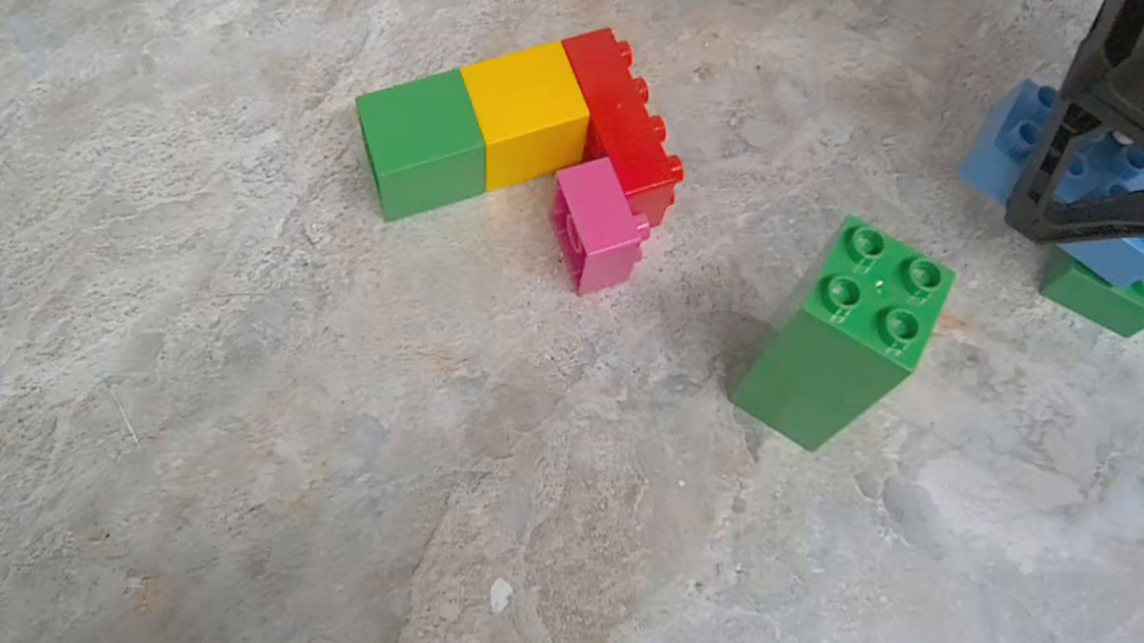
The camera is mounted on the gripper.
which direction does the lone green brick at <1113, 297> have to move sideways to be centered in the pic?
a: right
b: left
b: left
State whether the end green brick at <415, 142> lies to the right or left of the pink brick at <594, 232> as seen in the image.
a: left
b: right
a: left
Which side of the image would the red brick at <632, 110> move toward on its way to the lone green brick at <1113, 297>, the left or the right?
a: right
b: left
a: right
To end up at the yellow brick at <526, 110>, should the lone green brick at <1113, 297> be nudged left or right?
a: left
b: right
a: left
